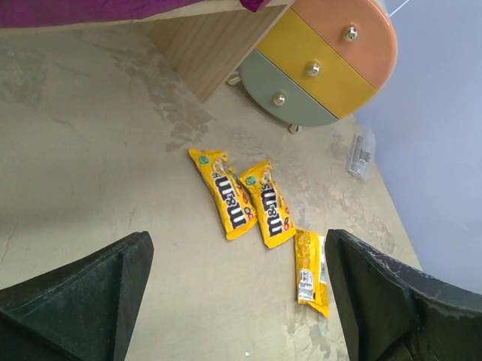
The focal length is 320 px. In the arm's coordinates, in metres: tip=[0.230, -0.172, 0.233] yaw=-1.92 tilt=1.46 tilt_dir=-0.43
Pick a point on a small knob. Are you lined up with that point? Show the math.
Small knob: pixel (350, 35)
Going straight down, the gripper lands at: (102, 321)
Error right in the image ~ 0.183 m
Error up in the image ~ 0.367 m
Image right, in the arm's axes = (cos(yaw), sin(yaw)) = (cos(-1.92), sin(-1.92)) = (-0.342, -0.940)
Image up, in the arm's axes = (-sin(yaw), cos(yaw)) = (0.940, -0.342)
Move = error right * image right + error up * image up = 0.183 * (-0.342, -0.940) + 0.367 * (0.940, -0.342) = (0.282, -0.298) m
New position = tip + move = (0.230, -0.172) + (0.282, -0.298) = (0.512, -0.470) m
Length of the move = sqrt(0.282**2 + (-0.298)**2) = 0.410 m
Lined up (within 0.02 m)? 0.410 >= 0.02, so no
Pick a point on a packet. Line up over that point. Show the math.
Packet: pixel (236, 212)
Going straight down, the gripper lands at: (102, 321)
Error right in the image ~ 0.130 m
Error up in the image ~ 0.151 m
Image right, in the arm's axes = (cos(yaw), sin(yaw)) = (cos(-1.92), sin(-1.92)) = (-0.342, -0.940)
Image up, in the arm's axes = (-sin(yaw), cos(yaw)) = (0.940, -0.342)
Move = error right * image right + error up * image up = 0.130 * (-0.342, -0.940) + 0.151 * (0.940, -0.342) = (0.097, -0.174) m
New position = tip + move = (0.230, -0.172) + (0.097, -0.174) = (0.327, -0.346) m
Length of the move = sqrt(0.097**2 + (-0.174)**2) = 0.199 m
Lined up before the move (within 0.02 m)? 0.199 >= 0.02, so no
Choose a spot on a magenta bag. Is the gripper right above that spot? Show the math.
Magenta bag: pixel (28, 18)
Going straight down, the gripper lands at: (102, 321)
Error right in the image ~ -0.110 m
Error up in the image ~ 0.072 m
Image right, in the arm's axes = (cos(yaw), sin(yaw)) = (cos(-1.92), sin(-1.92)) = (-0.342, -0.940)
Image up, in the arm's axes = (-sin(yaw), cos(yaw)) = (0.940, -0.342)
Move = error right * image right + error up * image up = -0.110 * (-0.342, -0.940) + 0.072 * (0.940, -0.342) = (0.105, 0.079) m
New position = tip + move = (0.230, -0.172) + (0.105, 0.079) = (0.335, -0.093) m
Length of the move = sqrt(0.105**2 + 0.079**2) = 0.131 m
Lined up (within 0.02 m)? 0.131 >= 0.02, so no
